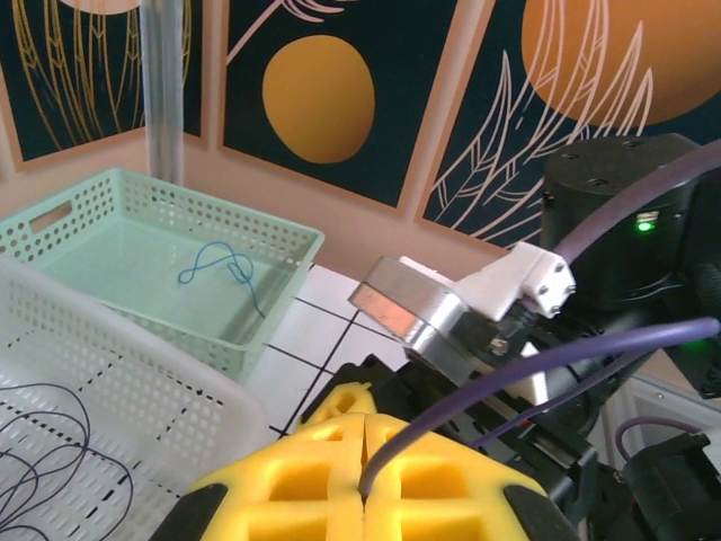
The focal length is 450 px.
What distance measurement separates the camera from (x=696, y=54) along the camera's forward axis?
47.0cm

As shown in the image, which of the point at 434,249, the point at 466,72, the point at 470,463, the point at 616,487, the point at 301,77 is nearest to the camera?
the point at 470,463

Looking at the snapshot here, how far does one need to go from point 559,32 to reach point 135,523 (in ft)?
2.11

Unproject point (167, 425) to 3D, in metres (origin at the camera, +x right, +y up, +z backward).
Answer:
(-0.174, -0.138, -0.402)

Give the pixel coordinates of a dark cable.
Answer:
(541,365)

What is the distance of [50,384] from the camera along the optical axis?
1.394 ft

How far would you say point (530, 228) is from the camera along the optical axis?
0.62 m

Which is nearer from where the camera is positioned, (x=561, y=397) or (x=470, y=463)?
(x=470, y=463)

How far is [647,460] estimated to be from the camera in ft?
1.22

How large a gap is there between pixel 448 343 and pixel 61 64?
632 mm

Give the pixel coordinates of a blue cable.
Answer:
(236, 258)

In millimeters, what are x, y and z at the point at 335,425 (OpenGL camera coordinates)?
(-4, -29, -85)

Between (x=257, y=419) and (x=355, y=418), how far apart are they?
0.907 ft

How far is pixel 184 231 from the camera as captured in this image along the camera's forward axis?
67.5 cm

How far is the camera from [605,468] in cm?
49.5

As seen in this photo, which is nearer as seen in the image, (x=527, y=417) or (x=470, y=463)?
(x=470, y=463)

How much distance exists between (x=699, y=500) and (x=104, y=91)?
2.617 feet

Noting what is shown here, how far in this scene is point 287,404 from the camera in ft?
1.58

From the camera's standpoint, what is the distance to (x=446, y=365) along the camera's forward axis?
0.499ft
